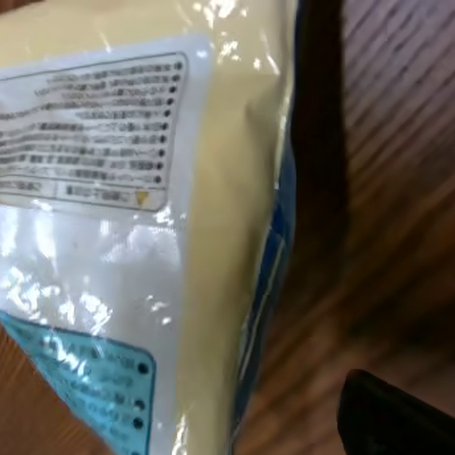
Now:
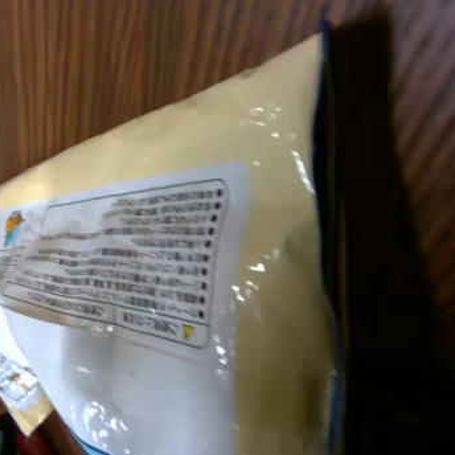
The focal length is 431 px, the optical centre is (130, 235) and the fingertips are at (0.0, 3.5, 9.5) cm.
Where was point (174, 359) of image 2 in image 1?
[124, 225]
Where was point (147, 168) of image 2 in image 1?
[94, 41]
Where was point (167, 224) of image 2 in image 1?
[119, 96]
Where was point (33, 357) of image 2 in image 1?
out of view
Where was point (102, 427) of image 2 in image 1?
[40, 301]
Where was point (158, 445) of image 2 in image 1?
[102, 309]
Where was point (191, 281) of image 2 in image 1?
[146, 149]
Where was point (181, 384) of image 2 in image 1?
[132, 248]
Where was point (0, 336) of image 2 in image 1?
out of view
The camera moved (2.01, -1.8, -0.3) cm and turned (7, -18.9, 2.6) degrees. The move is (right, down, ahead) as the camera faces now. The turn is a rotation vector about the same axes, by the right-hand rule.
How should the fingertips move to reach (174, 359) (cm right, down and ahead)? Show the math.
Match in image 1: (124, 225)
Lens distortion: small
With the camera's turn undone = (124, 225) rotated by (-7, 18.9, -2.6) degrees = (272, 276)
Parallax in x = 272 − 174 = 98 px
Pixels from centre = 272 − 130 = 142 px
Depth = (focal length × move right − pixels from centre × move ahead) / parallax = (431 × 2.01 − 142 × (-0.3)) / 98 = (866.31 − (-42.6)) / 98 = 908.91 / 98 = 9.3 cm
Right of the camera = (x − centre x) × depth / focal length = (174 − 130) × 9.3 / 431 = 0.9 cm
Down from the camera = (y − centre y) × depth / focal length = (359 − 235) × 9.3 / 431 = 2.7 cm
From the fingertips = (right, down, depth) − fingertips = (0.9, 2.7, 9.3) − (0.0, 3.5, 9.5) = (0.9, -0.8, -0.2) cm
Between the fingers? yes
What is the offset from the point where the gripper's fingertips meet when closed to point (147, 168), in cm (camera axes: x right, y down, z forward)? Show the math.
Match in image 1: (94, 41)
Lens distortion: small
With the camera's turn undone = (94, 41) rotated by (-7, 18.9, -2.6) degrees = (229, 96)
Parallax in x = 229 − 147 = 82 px
Pixels from centre = 229 − 130 = 99 px
Depth = (focal length × move right − pixels from centre × move ahead) / parallax = (431 × 2.01 − 99 × (-0.3)) / 82 = (866.31 − (-29.7)) / 82 = 896.01 / 82 = 10.9 cm
Right of the camera = (x − centre x) × depth / focal length = (147 − 130) × 10.9 / 431 = 0.4 cm
Down from the camera = (y − centre y) × depth / focal length = (168 − 235) × 10.9 / 431 = -1.7 cm
From the fingertips = (right, down, depth) − fingertips = (0.4, -1.7, 10.9) − (0.0, 3.5, 9.5) = (0.4, -5.2, 1.4) cm
Between the fingers? no
